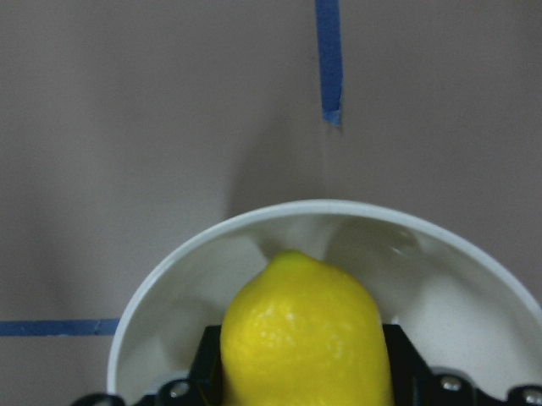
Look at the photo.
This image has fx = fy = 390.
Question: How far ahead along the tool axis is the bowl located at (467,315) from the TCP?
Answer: 0.020 m

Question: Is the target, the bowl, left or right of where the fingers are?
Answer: right

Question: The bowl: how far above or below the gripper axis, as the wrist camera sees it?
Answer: 0.004 m up

